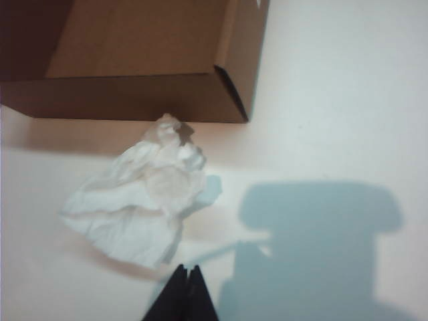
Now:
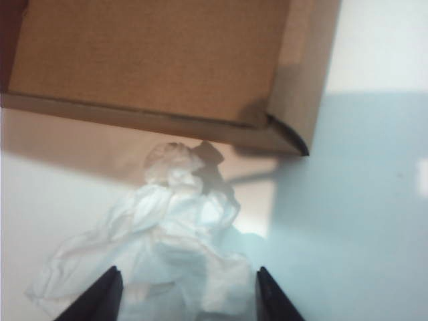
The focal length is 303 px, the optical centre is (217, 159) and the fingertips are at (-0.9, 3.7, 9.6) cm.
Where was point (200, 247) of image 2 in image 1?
[175, 170]
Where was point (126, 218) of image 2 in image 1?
[128, 163]
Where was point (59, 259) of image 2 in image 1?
[81, 192]
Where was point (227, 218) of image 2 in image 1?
[196, 162]
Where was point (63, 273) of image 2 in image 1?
[84, 201]
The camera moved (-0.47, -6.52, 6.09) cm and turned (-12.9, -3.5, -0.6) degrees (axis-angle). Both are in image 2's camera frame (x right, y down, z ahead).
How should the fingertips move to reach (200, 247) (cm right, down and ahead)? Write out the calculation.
Same point in image 1: (175, 170)
Lens distortion: small
With the camera's turn undone = (175, 170) rotated by (12.9, 3.5, 0.6) degrees = (193, 101)
Parallax in y = 101 - 247 = -146 px
Pixels from centre = 101 - 159 = -58 px
Depth = (focal length × move down - pixels from centre × move ahead) / parallax = (303 × (-6.52) - (-58) × 6.09) / (-146) = (-1975.56 - (-353.22)) / (-146) = -1622.34 / (-146) = 11.1 cm
Right of the camera = (x - centre x) × depth / focal length = (200 - 217) × 11.1 / 303 = -0.6 cm
Down from the camera = (y - centre y) × depth / focal length = (247 - 159) × 11.1 / 303 = 3.2 cm
Offset = (right, down, depth) - fingertips = (-0.6, 3.2, 11.1) - (-0.9, 3.7, 9.6) = (0.3, -0.5, 1.5) cm
Between the fingers? no
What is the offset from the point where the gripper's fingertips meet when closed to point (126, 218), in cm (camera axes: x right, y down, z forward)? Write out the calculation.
Same point in image 1: (128, 163)
Lens distortion: small
With the camera's turn undone = (128, 163) rotated by (12.9, 3.5, 0.6) degrees = (146, 93)
Parallax in y = 93 - 218 = -125 px
Pixels from centre = 93 - 159 = -66 px
Depth = (focal length × move down - pixels from centre × move ahead) / parallax = (303 × (-6.52) - (-66) × 6.09) / (-125) = (-1975.56 - (-401.94)) / (-125) = -1573.62 / (-125) = 12.6 cm
Right of the camera = (x - centre x) × depth / focal length = (126 - 217) × 12.6 / 303 = -3.8 cm
Down from the camera = (y - centre y) × depth / focal length = (218 - 159) × 12.6 / 303 = 2.5 cm
Offset = (right, down, depth) - fingertips = (-3.8, 2.5, 12.6) - (-0.9, 3.7, 9.6) = (-2.9, -1.2, 3.0) cm
Between the fingers? no
